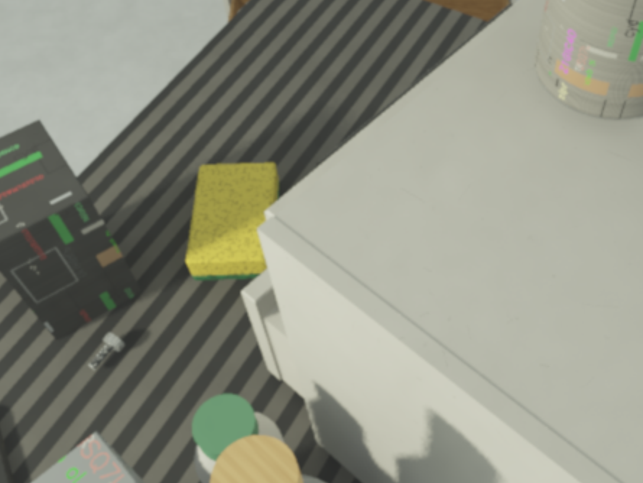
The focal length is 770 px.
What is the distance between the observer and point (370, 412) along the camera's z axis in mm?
370

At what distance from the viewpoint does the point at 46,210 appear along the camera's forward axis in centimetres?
49.1

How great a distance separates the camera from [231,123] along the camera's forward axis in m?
0.681

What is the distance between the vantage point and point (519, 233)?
11.76 inches

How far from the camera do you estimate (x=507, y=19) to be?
1.261 feet

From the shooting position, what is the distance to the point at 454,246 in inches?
11.74

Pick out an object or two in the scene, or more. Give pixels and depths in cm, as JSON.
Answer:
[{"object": "sponge", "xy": [230, 220], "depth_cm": 58.8}]

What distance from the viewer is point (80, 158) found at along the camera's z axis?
1942 millimetres

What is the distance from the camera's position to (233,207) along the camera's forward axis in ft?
1.952
